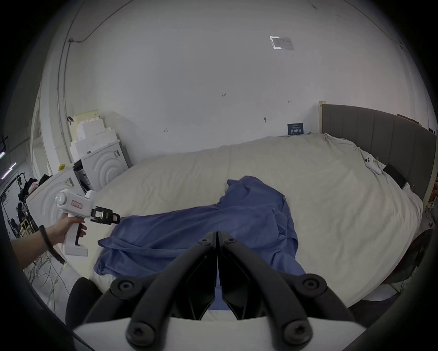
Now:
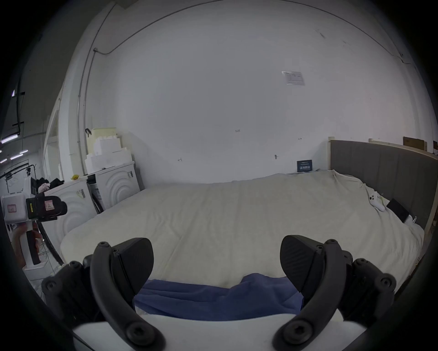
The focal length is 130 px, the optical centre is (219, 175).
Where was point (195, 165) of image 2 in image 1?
[182, 134]
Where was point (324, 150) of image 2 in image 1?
[315, 114]
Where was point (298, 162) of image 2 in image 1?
[289, 125]
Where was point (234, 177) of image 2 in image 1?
[223, 143]
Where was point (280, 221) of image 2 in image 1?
[273, 178]
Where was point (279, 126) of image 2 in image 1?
[267, 89]
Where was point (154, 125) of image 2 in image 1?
[137, 100]
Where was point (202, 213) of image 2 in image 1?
[191, 178]
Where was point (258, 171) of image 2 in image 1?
[247, 135]
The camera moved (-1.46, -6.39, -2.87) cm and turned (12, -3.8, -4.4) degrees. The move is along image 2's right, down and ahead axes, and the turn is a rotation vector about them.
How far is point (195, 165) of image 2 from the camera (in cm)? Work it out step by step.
Match in image 1: (182, 134)
Lens distortion: small
With the camera's turn undone = (182, 134) rotated by (-12, 3.8, 4.4) degrees = (195, 161)
Disparity in y = 161 - 165 = -4 px, too small to triangulate
Estimated depth ≈ 134.2 cm
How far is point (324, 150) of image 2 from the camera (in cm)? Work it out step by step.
Match in image 1: (315, 114)
Lens distortion: too large to triangulate
Estimated depth ≈ 105.0 cm
